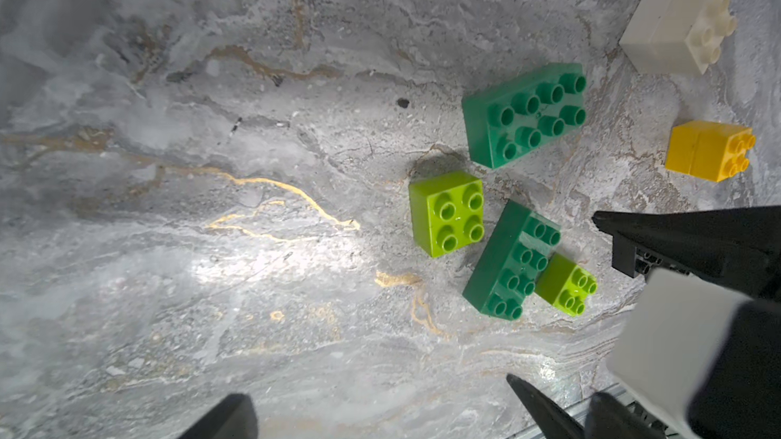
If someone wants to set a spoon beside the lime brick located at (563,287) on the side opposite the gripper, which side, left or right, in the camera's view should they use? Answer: right
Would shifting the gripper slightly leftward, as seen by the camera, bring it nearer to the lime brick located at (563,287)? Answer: no
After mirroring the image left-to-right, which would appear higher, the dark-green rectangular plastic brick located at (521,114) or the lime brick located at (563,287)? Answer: the dark-green rectangular plastic brick
